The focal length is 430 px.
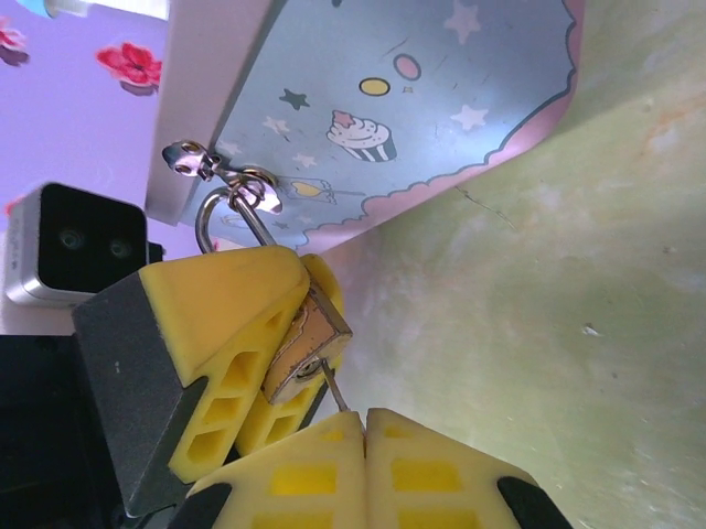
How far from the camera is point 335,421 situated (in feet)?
0.279

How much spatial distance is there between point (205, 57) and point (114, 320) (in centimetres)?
6.8

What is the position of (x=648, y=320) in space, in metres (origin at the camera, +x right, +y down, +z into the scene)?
(0.066, 0.012, 0.096)

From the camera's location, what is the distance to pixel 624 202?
0.103 metres

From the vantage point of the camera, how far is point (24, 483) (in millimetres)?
105

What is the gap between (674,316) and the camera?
0.299 ft

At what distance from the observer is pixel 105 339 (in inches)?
4.35

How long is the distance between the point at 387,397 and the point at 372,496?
5.18 inches

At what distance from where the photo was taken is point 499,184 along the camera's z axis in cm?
14.2

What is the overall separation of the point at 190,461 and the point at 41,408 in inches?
1.91

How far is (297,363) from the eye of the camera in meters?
0.109

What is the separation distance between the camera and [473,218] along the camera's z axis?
0.151 m

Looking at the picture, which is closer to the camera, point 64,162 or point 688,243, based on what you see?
point 688,243

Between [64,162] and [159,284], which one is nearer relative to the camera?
[159,284]

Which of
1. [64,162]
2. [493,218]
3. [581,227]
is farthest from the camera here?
[64,162]

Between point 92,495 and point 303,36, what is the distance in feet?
0.409

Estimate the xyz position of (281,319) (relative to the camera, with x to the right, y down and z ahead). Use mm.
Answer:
(-18, 13, 107)
